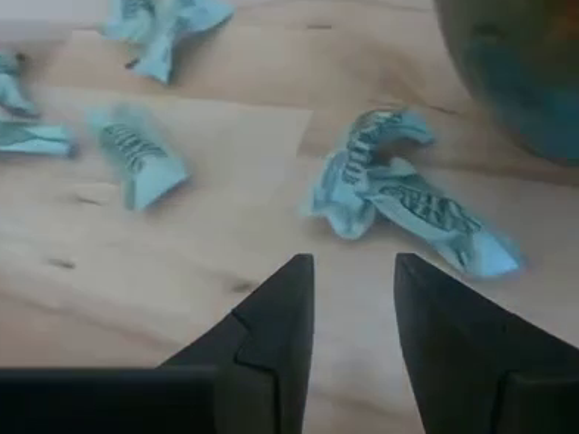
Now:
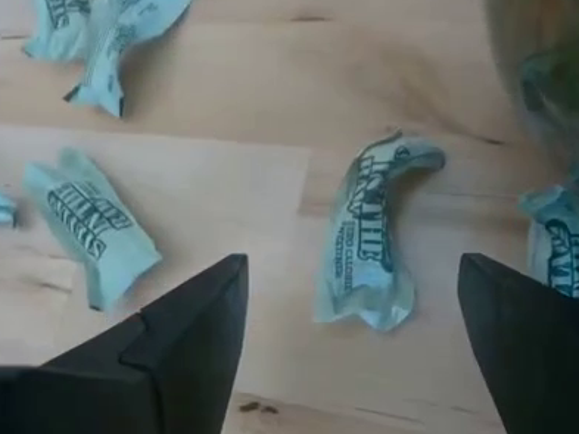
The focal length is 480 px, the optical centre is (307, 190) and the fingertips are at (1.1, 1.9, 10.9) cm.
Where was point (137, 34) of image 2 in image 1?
[190, 25]
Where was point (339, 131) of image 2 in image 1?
[337, 101]
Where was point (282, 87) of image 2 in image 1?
[296, 70]
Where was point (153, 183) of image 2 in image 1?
[186, 129]
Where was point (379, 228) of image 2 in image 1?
[363, 162]
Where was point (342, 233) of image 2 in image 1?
[335, 159]
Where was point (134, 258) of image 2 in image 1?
[165, 177]
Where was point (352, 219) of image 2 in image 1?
[346, 150]
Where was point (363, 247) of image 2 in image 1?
[347, 172]
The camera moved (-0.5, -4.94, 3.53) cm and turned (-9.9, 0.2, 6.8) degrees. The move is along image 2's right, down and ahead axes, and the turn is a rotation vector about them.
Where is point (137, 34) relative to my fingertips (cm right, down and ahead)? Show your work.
Match in image 1: (190, 25)
Lens distortion: small
With the camera's turn undone = (190, 25) rotated by (9.9, -0.2, -6.8) degrees = (154, -58)
Parallax in y = -58 - 34 = -92 px
Pixels from centre = -58 - 190 = -248 px
Depth = (focal length · move down - pixels from centre · move ahead) / parallax = (480 · (-4.94) - (-248) · 3.53) / (-92) = (-2371.2 - (-875.44)) / (-92) = -1495.76 / (-92) = 16.3 cm
Right of the camera = (x - centre x) · depth / focal length = (137 - 307) · 16.3 / 480 = -5.8 cm
Down from the camera = (y - centre y) · depth / focal length = (34 - 190) · 16.3 / 480 = -5.3 cm
From the fingertips = (right, down, depth) - fingertips = (-5.8, -5.3, 16.3) - (1.1, 1.9, 10.9) = (-6.9, -7.2, 5.4) cm
Between the fingers? no
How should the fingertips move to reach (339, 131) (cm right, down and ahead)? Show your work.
Match in image 1: (337, 101)
Lens distortion: small
With the camera's turn undone = (337, 101) rotated by (9.9, -0.2, -6.8) degrees = (320, 9)
Parallax in y = 9 - 131 = -122 px
Pixels from centre = 9 - 190 = -181 px
Depth = (focal length · move down - pixels from centre · move ahead) / parallax = (480 · (-4.94) - (-181) · 3.53) / (-122) = (-2371.2 - (-638.93)) / (-122) = -1732.27 / (-122) = 14.2 cm
Right of the camera = (x - centre x) · depth / focal length = (339 - 307) · 14.2 / 480 = 0.9 cm
Down from the camera = (y - centre y) · depth / focal length = (131 - 190) · 14.2 / 480 = -1.7 cm
From the fingertips = (right, down, depth) - fingertips = (0.9, -1.7, 14.2) - (1.1, 1.9, 10.9) = (-0.2, -3.6, 3.3) cm
Between the fingers? no
